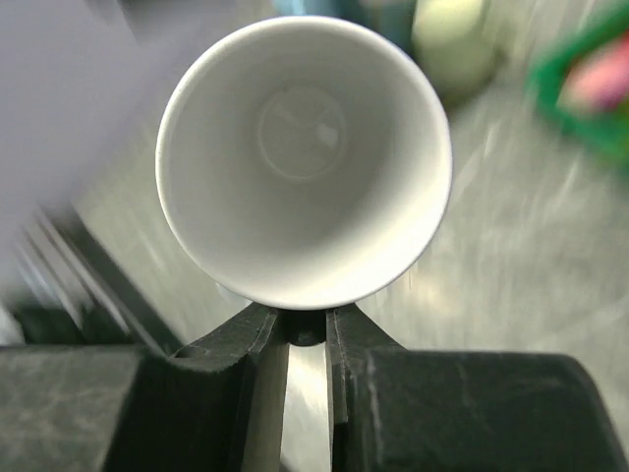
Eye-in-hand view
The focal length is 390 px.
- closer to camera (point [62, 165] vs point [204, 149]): point [204, 149]
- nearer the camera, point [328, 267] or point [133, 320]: point [328, 267]
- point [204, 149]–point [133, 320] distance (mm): 491
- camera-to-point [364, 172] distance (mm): 133
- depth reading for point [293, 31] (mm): 80
